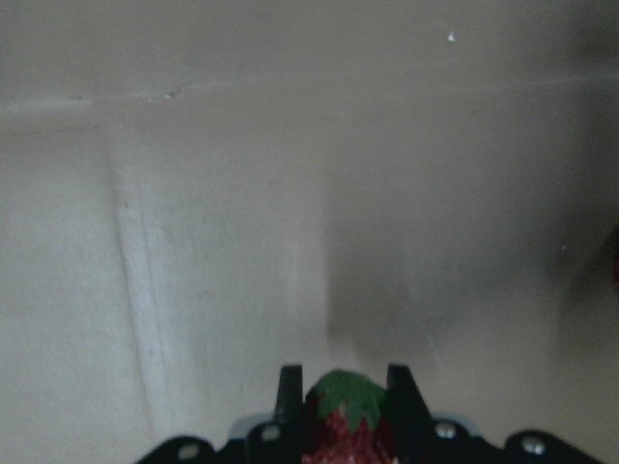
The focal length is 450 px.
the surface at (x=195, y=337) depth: 180 mm
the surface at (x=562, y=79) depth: 163 mm
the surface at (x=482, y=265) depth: 174 mm
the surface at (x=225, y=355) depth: 181 mm
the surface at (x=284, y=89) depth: 164 mm
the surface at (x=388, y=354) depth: 180 mm
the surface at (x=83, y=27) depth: 162 mm
